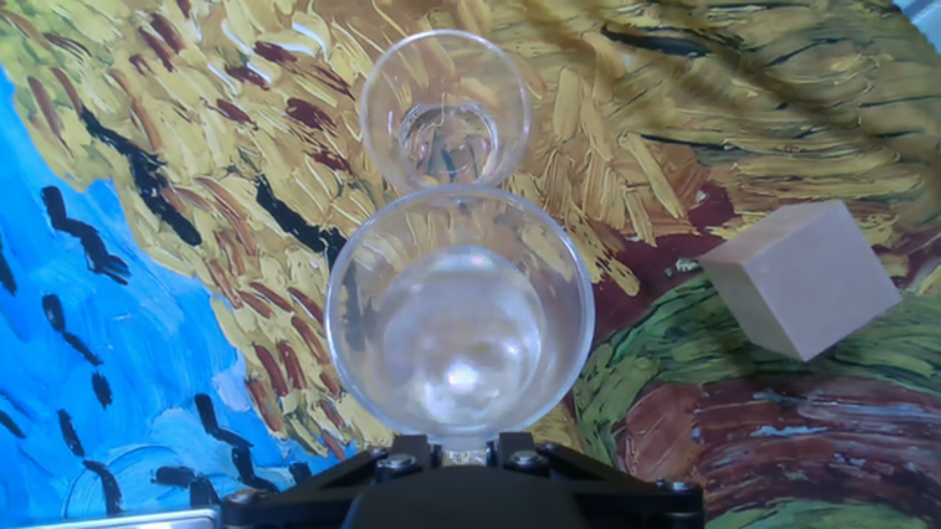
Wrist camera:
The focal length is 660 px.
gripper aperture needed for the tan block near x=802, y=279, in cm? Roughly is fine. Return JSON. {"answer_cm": 8}
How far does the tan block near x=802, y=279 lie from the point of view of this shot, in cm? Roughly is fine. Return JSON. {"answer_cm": 33}
